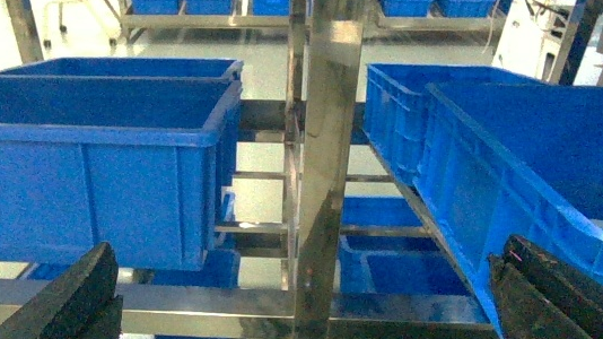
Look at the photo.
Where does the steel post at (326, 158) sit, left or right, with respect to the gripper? right
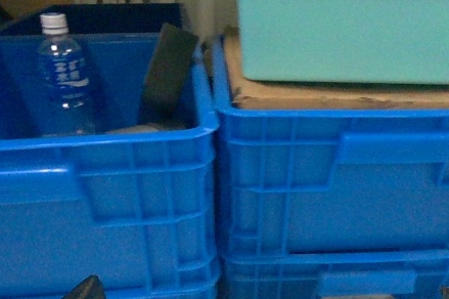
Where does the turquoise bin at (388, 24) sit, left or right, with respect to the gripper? right
